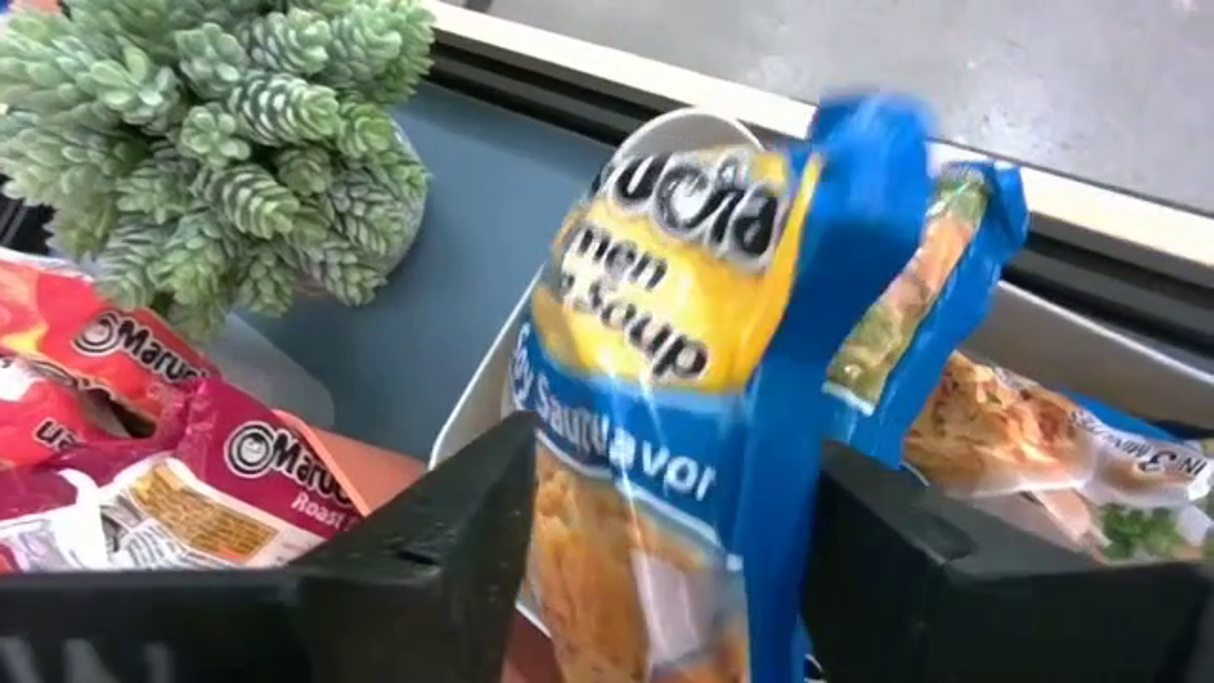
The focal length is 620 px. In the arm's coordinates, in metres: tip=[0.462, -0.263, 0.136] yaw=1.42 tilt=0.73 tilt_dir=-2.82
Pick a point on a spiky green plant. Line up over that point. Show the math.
Spiky green plant: at (226, 131)
Where the gripper would land: (662, 443)
Offset right in the image ≈ -0.127 m
Offset up in the image ≈ 0.093 m
Image right, in the arm's axes = (cos(yaw), sin(yaw)) = (cos(1.42), sin(1.42)) = (0.150, 0.989)
Image up, in the arm's axes = (-sin(yaw), cos(yaw)) = (-0.989, 0.150)
Move = offset right × image right + offset up × image up = -0.127 × (0.150, 0.989) + 0.093 × (-0.989, 0.150) = (-0.111, -0.112) m
Goal = tip + move = (0.462, -0.263) + (-0.111, -0.112) = (0.351, -0.375) m
Distance to move = √((-0.111)² + (-0.112)²) = 0.158 m
Lined up before moving (within 0.02 m)? 0.158 ≥ 0.02, so no
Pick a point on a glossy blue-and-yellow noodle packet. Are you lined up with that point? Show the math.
Glossy blue-and-yellow noodle packet: at (702, 397)
Where the gripper would land: (662, 443)
Offset right in the image ≈ 0.014 m
Offset up in the image ≈ 0.003 m
Image right, in the arm's axes = (cos(yaw), sin(yaw)) = (cos(1.42), sin(1.42)) = (0.150, 0.989)
Image up, in the arm's axes = (-sin(yaw), cos(yaw)) = (-0.989, 0.150)
Move = offset right × image right + offset up × image up = 0.014 × (0.150, 0.989) + 0.003 × (-0.989, 0.150) = (-0.001, 0.014) m
Goal = tip + move = (0.462, -0.263) + (-0.001, 0.014) = (0.461, -0.249) m
Distance to move = √((-0.001)² + 0.014²) = 0.014 m
Lined up (within 0.02 m)? 0.014 < 0.02, so yes
